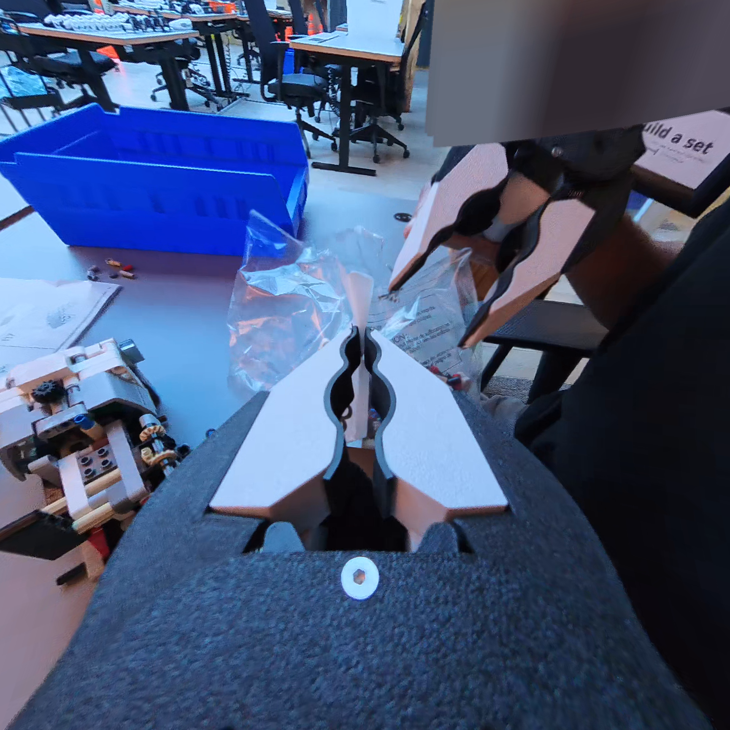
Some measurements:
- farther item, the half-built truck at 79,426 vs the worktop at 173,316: the worktop
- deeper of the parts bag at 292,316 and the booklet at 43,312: the booklet
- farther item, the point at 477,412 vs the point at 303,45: the point at 303,45
